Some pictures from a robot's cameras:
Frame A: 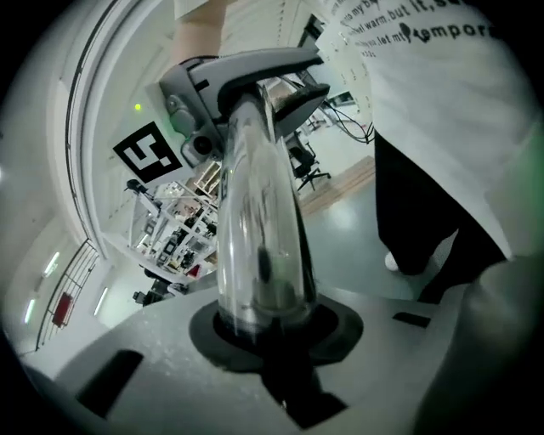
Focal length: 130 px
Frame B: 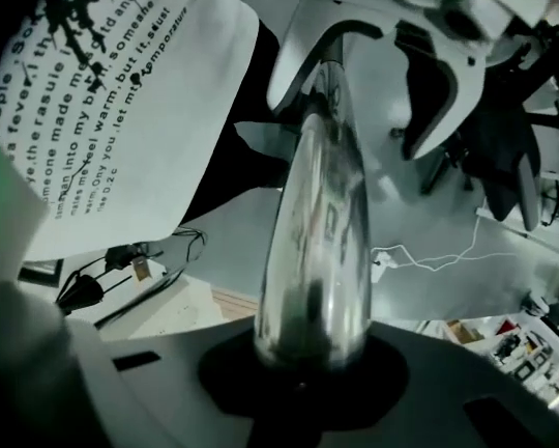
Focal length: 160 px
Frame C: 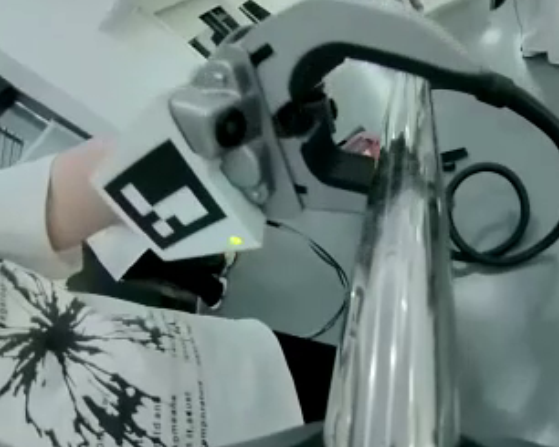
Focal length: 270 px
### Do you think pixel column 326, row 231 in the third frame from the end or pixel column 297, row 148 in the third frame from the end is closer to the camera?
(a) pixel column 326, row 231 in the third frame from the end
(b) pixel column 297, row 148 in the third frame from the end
a

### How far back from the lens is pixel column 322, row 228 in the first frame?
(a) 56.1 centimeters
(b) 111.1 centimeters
b

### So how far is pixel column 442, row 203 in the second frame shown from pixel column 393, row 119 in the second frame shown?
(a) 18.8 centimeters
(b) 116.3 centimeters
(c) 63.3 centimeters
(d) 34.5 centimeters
c

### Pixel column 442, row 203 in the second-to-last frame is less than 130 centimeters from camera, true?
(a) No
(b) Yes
b

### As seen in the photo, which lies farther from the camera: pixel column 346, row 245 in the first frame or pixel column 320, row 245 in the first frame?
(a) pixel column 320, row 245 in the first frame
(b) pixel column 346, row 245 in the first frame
a

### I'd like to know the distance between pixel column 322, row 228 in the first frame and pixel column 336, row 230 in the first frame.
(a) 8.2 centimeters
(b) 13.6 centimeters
b

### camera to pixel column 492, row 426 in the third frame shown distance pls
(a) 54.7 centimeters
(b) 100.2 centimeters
a

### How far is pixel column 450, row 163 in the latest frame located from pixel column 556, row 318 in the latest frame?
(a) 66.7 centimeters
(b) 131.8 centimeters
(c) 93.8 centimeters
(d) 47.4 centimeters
c

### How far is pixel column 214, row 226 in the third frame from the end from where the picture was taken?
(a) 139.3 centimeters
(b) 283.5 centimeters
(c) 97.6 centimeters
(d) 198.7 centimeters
d

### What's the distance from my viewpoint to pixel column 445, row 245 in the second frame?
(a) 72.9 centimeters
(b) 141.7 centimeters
a

